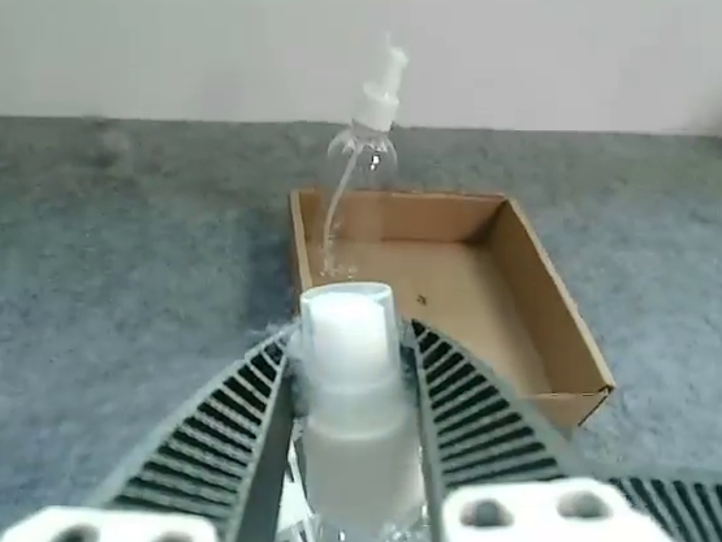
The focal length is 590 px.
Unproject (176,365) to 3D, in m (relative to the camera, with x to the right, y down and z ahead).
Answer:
(-0.119, 0.060, 0.377)

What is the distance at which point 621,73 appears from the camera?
676 mm

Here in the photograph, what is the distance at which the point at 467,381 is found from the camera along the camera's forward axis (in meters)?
0.108

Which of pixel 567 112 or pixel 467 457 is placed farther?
pixel 567 112

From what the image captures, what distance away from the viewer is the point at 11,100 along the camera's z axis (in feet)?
1.846

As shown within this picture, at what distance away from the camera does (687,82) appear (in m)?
0.702

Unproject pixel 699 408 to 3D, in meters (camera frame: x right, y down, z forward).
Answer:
(0.245, 0.099, 0.436)

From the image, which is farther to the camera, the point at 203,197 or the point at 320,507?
the point at 203,197

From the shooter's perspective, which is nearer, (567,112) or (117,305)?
(117,305)

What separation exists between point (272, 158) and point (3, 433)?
317mm

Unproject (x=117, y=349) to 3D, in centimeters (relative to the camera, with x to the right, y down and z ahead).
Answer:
(-15.7, 5.1, 37.8)

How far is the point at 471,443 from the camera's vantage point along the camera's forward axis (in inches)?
3.64

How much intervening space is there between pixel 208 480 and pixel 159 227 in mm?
401

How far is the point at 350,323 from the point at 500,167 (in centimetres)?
50.8

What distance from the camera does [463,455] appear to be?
92mm

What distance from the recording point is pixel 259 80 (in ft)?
1.957

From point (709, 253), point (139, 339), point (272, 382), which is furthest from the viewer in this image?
point (709, 253)

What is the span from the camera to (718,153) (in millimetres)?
688

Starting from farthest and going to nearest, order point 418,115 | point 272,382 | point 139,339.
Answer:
point 418,115 > point 139,339 > point 272,382

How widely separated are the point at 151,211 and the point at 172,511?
42.1 cm

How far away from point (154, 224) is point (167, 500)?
40.8cm

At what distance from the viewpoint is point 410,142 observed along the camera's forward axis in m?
0.602

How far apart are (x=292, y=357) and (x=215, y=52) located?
51.7 cm
